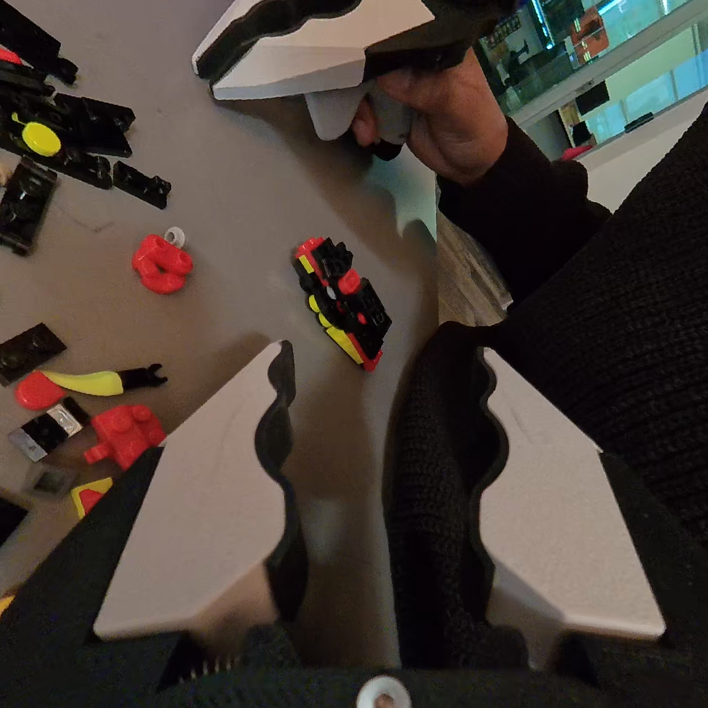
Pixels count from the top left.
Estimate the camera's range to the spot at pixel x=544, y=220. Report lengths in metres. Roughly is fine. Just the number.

0.33

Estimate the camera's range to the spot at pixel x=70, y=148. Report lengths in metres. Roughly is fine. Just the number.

0.14

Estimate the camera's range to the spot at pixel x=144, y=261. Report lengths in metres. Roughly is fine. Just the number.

0.15

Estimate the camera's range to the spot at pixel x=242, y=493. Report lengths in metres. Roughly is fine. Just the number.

0.08

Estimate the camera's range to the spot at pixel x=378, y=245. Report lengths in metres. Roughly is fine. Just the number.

0.30

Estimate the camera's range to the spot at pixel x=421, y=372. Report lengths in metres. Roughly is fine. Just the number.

0.25

